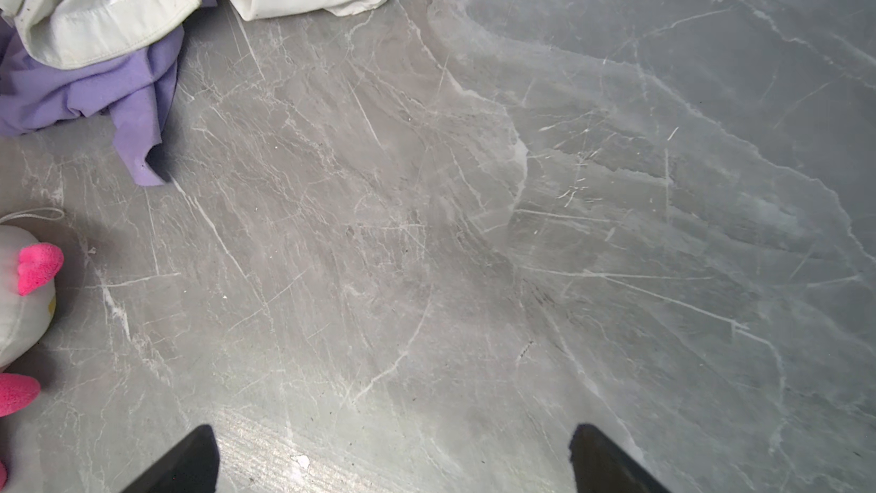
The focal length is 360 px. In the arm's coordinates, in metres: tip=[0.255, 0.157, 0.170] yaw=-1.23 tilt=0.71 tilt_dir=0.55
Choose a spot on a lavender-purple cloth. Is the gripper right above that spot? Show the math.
Lavender-purple cloth: at (46, 95)
Where the gripper would land: (430, 369)
Error right in the image ≈ -0.329 m
Error up in the image ≈ 0.213 m
Image right, in the arm's axes = (cos(yaw), sin(yaw)) = (cos(-1.23), sin(-1.23)) = (0.334, -0.942)
Image up, in the arm's axes = (-sin(yaw), cos(yaw)) = (0.942, 0.334)
Move = error right * image right + error up * image up = -0.329 * (0.334, -0.942) + 0.213 * (0.942, 0.334) = (0.091, 0.381) m
Target = tip + move = (0.255, 0.157) + (0.091, 0.381) = (0.346, 0.538) m
Length of the move = sqrt(0.091^2 + 0.381^2) = 0.392 m
Lined up (within 0.02 m)? 0.392 >= 0.02, so no
